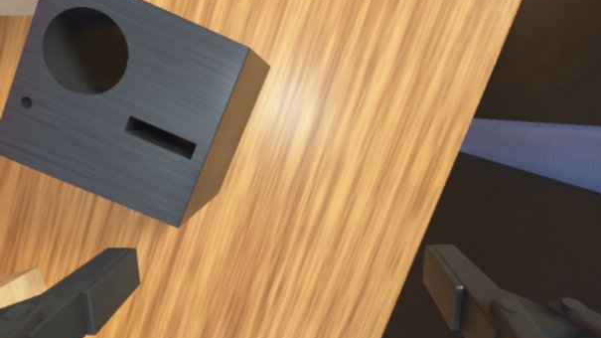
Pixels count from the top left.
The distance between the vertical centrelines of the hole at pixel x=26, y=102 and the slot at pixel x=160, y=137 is 6.6 centimetres.
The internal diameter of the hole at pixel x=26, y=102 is 0.6 centimetres.
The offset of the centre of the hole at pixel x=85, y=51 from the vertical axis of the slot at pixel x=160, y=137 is 5.3 centimetres.
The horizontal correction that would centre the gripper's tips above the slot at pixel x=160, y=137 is 7.6 centimetres.
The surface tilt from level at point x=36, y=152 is 0°.
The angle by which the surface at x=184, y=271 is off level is 0°.
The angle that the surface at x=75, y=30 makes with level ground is 90°.
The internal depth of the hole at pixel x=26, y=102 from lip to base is 0.4 centimetres.
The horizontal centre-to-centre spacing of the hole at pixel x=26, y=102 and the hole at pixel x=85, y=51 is 3.9 centimetres.
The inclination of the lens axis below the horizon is 79°.
